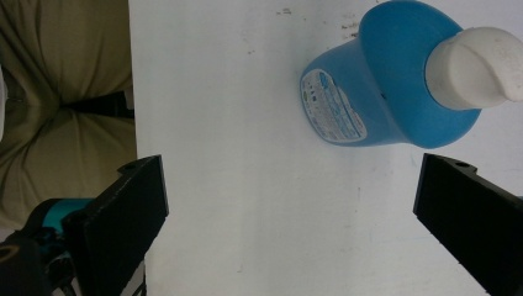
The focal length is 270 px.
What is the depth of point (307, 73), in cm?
25.2
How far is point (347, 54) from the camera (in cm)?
16.9
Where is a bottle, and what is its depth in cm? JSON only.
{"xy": [400, 88], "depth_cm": 13.3}
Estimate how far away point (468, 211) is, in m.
0.075
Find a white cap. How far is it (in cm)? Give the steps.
Pixel: (474, 63)
Edges: (474, 28), (474, 107)
Apparent size = 107 - 28 = 79 px
True size ≈ 3.2 cm
Distance = focal length * true size / apparent size = 270 * 3.2 / 79 = 10.9 cm
